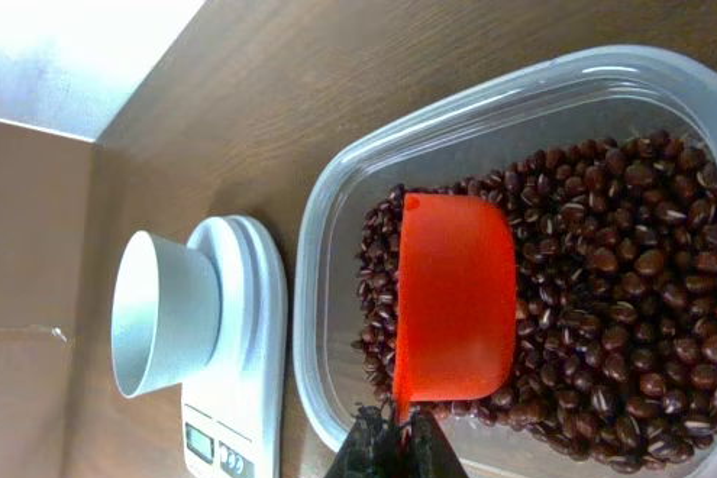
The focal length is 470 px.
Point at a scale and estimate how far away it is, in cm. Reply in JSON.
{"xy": [232, 384], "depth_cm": 33.7}
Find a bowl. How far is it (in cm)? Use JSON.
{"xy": [619, 91], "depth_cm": 11.1}
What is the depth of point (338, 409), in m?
0.180
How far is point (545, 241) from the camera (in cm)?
15.0
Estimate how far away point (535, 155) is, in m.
0.150
